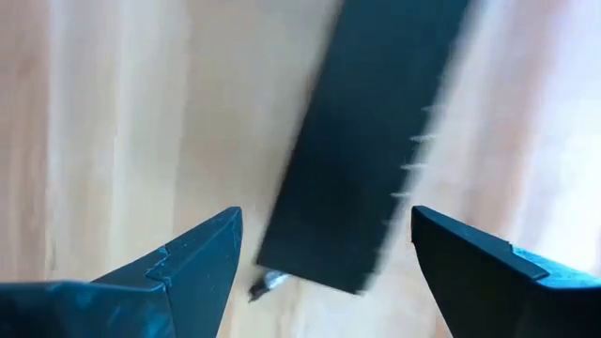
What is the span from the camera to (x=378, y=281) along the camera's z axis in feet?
0.638

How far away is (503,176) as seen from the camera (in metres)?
0.179

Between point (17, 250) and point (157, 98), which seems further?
point (17, 250)

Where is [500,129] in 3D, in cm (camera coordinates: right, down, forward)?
(11.6, -2.4, 17.5)

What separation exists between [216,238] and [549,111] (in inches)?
7.69

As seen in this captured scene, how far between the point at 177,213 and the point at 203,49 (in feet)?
0.342

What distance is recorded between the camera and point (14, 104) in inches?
7.61

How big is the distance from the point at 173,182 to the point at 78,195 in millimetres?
67

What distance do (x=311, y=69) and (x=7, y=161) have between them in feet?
0.686

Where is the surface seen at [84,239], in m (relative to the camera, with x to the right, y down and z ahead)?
(-0.147, 0.048, 0.205)

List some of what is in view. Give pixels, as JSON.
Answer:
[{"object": "rail", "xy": [362, 161]}]

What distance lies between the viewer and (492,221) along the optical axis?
0.183 metres

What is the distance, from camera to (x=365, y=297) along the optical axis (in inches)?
7.75

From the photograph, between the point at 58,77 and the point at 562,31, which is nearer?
the point at 562,31

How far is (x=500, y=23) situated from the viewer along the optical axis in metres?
0.166

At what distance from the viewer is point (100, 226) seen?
0.202m

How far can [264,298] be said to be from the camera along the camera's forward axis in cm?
20.2

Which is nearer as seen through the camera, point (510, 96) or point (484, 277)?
point (484, 277)
